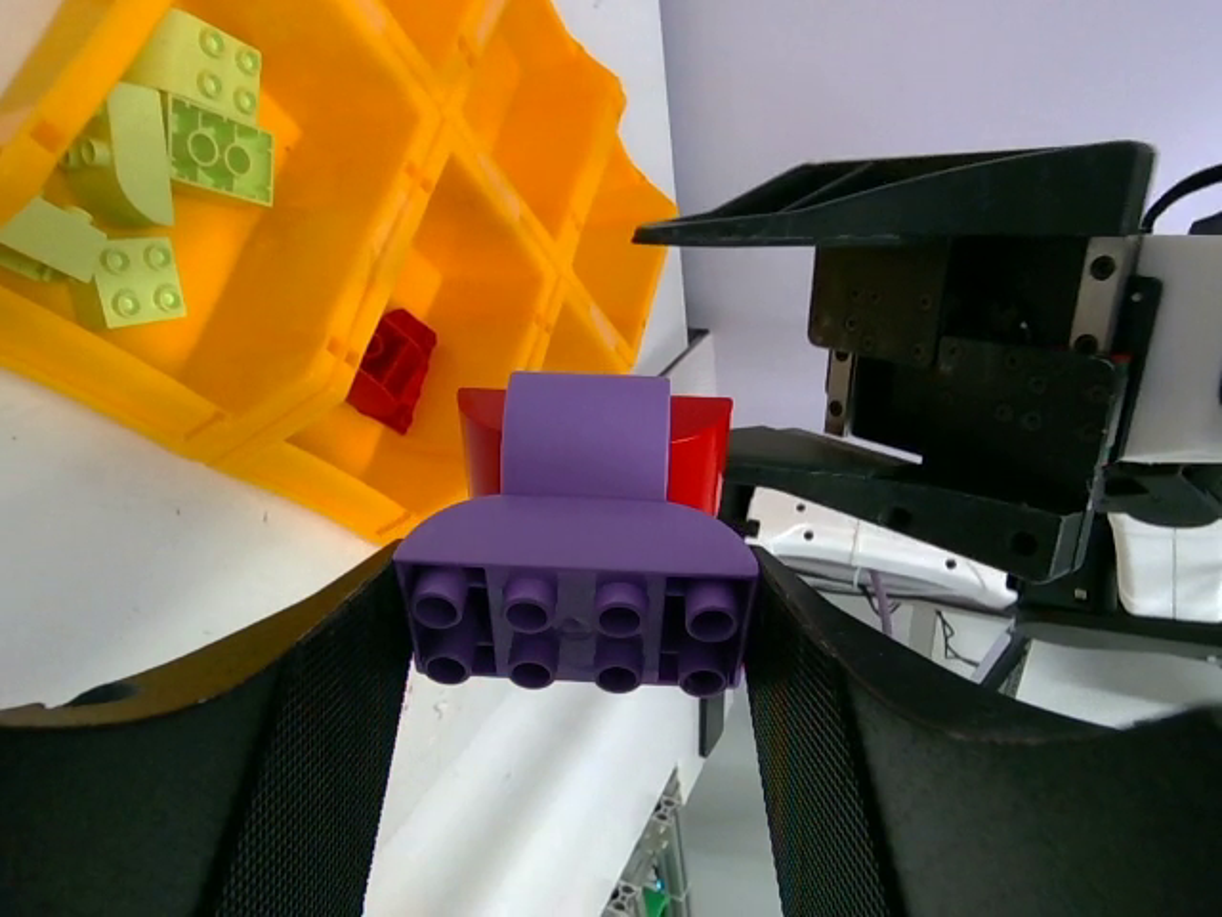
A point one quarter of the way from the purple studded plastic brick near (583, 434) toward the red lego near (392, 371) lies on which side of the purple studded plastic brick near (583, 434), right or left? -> left
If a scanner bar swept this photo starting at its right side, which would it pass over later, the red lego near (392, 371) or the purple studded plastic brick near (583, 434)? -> the red lego
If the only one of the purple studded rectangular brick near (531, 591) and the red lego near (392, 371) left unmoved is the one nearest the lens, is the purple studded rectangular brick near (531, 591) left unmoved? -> yes
